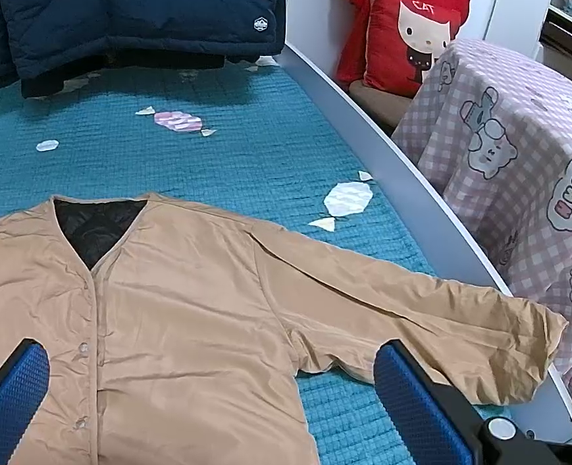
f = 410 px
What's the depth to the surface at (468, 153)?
about 20 in
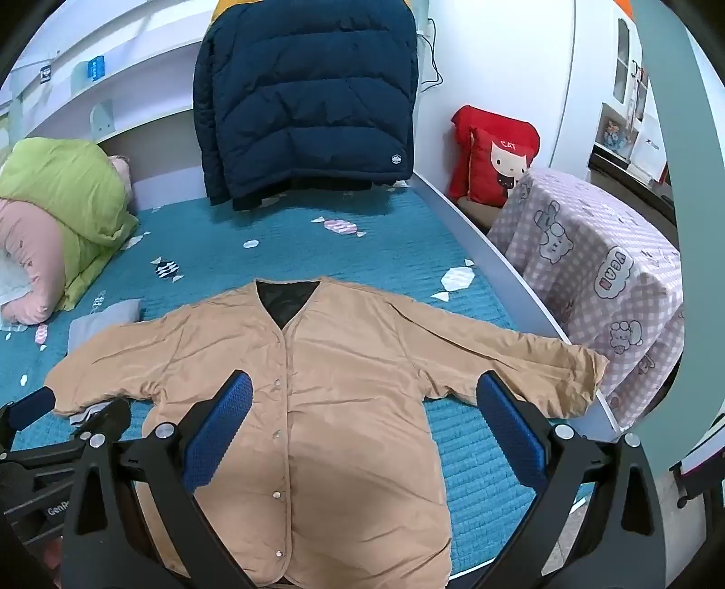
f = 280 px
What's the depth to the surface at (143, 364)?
about 14 in
